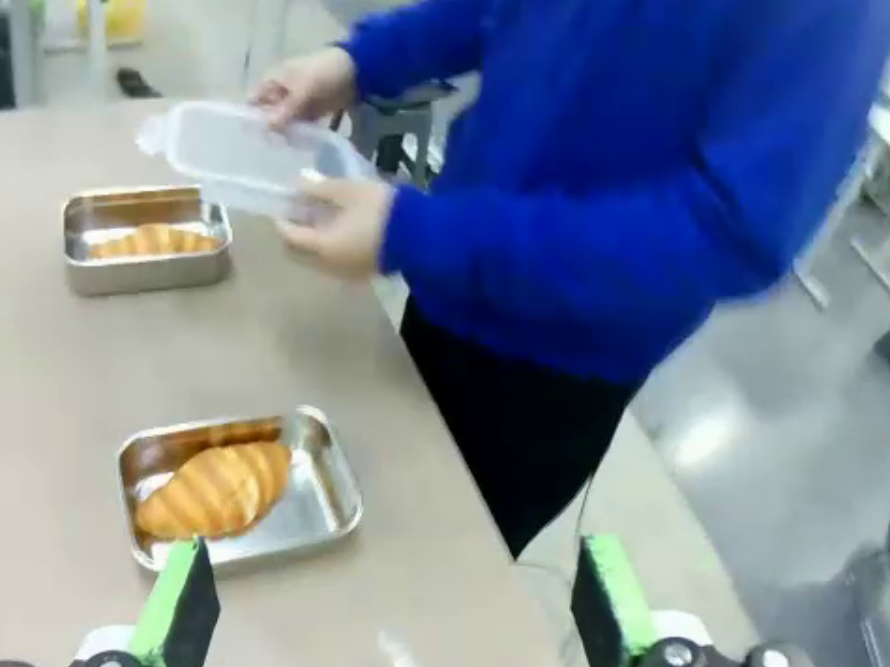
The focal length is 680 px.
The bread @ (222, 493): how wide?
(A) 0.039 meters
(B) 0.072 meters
B

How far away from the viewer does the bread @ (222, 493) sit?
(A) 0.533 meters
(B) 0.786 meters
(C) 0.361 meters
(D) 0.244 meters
A

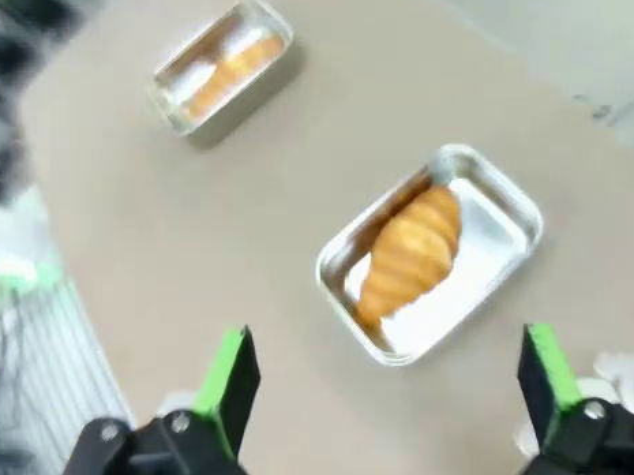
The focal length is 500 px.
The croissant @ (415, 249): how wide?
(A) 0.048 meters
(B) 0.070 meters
B

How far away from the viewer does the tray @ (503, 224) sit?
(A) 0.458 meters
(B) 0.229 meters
A

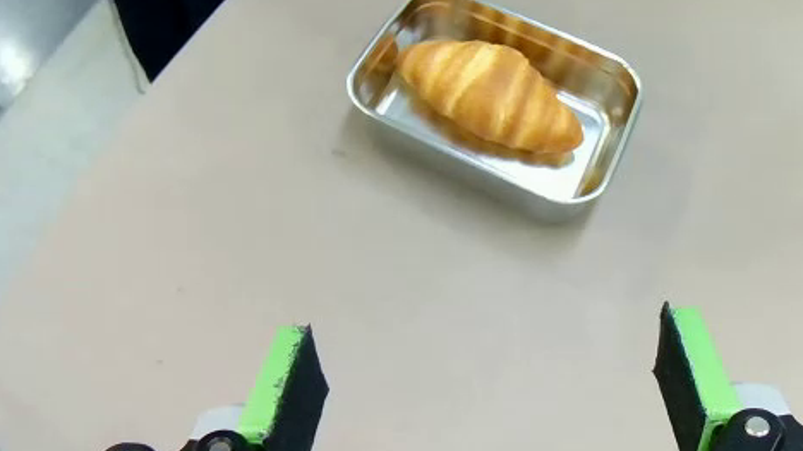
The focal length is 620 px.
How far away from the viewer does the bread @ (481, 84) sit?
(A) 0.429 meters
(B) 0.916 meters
A

